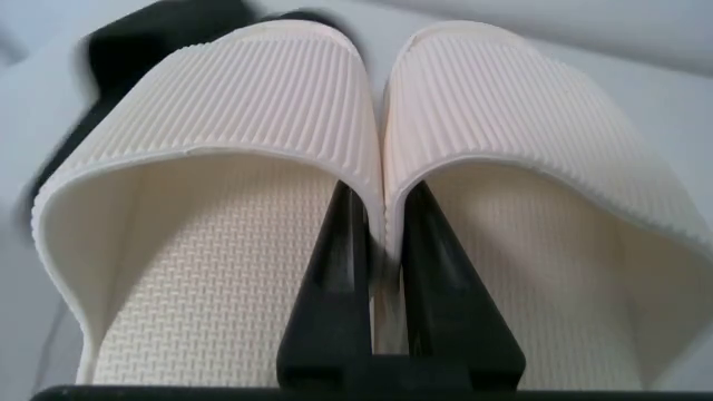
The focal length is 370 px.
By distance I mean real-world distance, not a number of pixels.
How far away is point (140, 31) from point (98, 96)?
61mm

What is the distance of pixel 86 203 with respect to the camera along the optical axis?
0.112m

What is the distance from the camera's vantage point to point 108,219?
0.124 m

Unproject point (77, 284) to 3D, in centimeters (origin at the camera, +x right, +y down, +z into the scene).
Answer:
(-8.9, 2.8, 11.6)

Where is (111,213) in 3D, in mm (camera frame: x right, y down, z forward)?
(-83, 5, 124)

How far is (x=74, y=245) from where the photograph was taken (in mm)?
115

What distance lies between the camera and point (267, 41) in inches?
5.87

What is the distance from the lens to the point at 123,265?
0.432ft

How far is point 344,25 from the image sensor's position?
35.2cm

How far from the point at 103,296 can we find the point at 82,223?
0.028 m

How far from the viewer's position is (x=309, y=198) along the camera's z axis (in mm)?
135

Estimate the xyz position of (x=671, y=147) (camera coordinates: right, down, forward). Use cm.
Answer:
(24.8, -4.0, 27.9)

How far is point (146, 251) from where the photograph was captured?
0.129 metres

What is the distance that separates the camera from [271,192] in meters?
0.139
